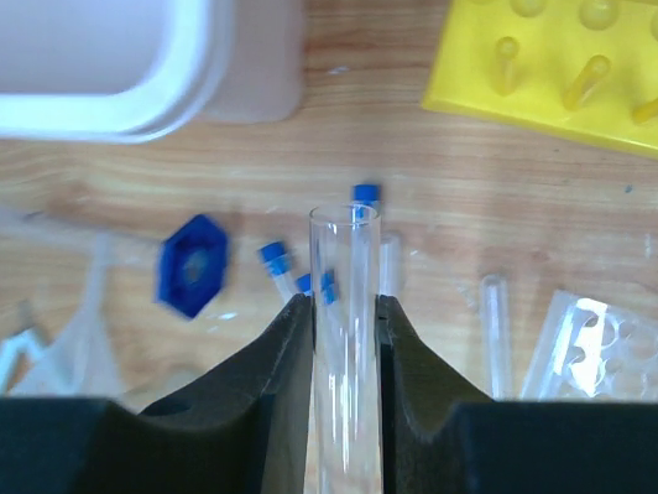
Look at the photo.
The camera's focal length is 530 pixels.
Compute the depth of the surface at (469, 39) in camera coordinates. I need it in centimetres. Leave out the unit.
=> 24.9
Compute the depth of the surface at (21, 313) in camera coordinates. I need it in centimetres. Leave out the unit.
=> 36.1
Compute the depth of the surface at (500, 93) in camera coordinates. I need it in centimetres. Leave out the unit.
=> 24.6
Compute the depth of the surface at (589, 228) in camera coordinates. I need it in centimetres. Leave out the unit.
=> 25.3
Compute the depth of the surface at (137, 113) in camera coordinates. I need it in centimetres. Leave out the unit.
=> 15.4
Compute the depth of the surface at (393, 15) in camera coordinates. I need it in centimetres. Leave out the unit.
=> 27.3
